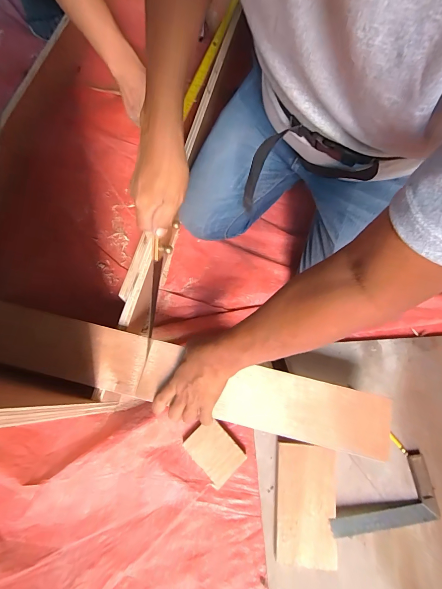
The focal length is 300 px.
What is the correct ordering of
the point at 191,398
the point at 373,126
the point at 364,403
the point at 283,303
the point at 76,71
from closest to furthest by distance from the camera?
the point at 373,126 → the point at 283,303 → the point at 191,398 → the point at 364,403 → the point at 76,71

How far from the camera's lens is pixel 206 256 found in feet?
2.362

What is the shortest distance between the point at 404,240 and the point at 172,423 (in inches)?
20.43

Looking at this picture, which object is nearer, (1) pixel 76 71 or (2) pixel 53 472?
(2) pixel 53 472

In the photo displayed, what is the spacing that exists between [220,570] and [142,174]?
65.7 centimetres

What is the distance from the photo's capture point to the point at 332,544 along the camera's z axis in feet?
1.697

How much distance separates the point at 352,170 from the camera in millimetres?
374

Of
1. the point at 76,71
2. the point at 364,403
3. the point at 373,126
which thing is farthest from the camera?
the point at 76,71

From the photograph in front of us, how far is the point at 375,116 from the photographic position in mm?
234

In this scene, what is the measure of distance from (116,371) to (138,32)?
112.3 cm

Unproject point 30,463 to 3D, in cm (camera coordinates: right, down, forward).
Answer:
(-33.1, 29.4, 52.9)

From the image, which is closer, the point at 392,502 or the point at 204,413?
the point at 204,413

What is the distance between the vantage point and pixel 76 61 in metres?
0.843

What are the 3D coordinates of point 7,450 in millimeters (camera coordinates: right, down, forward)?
(-374, 275, 535)

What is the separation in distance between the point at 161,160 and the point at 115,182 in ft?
1.439

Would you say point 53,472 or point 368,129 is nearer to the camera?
point 368,129

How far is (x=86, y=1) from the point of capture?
540 millimetres

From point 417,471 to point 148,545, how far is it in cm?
50.7

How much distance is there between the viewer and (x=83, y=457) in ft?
1.739

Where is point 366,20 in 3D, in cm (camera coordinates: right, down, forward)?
(8.1, -15.3, 17.0)

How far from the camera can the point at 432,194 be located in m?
0.187

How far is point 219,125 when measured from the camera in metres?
0.551

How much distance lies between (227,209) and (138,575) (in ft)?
2.185
